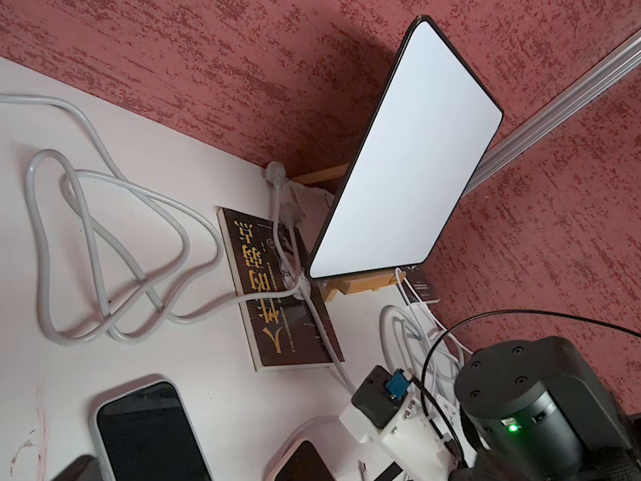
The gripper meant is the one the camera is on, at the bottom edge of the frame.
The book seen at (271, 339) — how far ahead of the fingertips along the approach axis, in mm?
Approx. 288 millimeters.
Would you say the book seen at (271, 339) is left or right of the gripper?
Left, judging by the image.
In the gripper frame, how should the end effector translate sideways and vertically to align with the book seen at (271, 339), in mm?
The gripper should go 18 millimeters left and 191 millimeters down.
